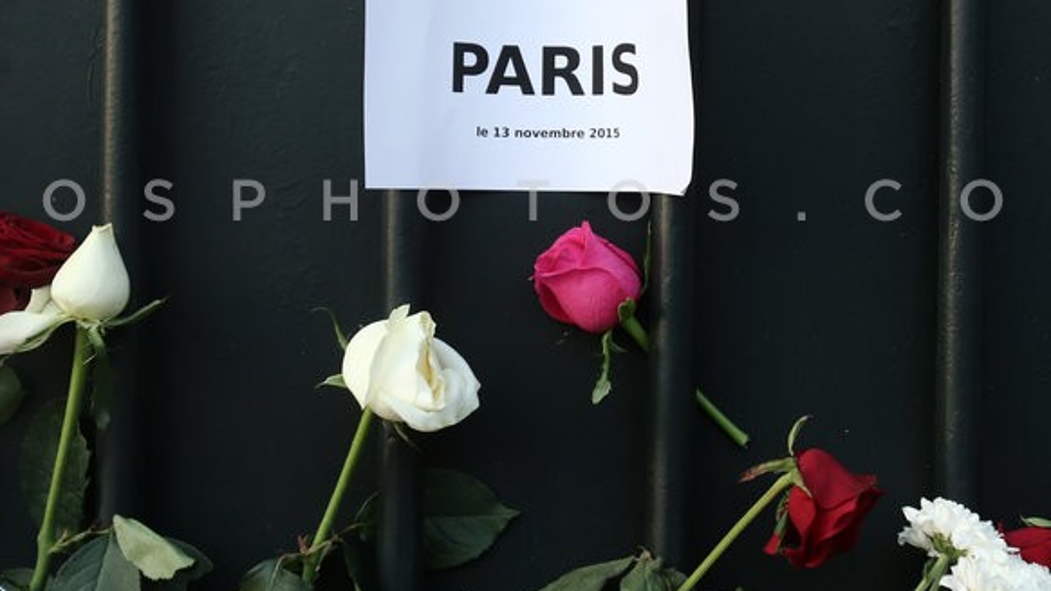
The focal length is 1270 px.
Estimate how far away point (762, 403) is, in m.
0.85
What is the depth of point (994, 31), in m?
0.86
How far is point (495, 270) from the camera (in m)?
0.84
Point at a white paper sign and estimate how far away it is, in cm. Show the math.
Position in the image: (526, 40)
Opposite edges: (367, 29), (685, 51)
Size in pixels = √((685 − 367)² + (51 − 29)²) = 319 px
Physical size ≈ 20.7 cm
Depth = focal length × physical size ÷ size in pixels = 1270 × 20.7 ÷ 319 = 82.4 cm
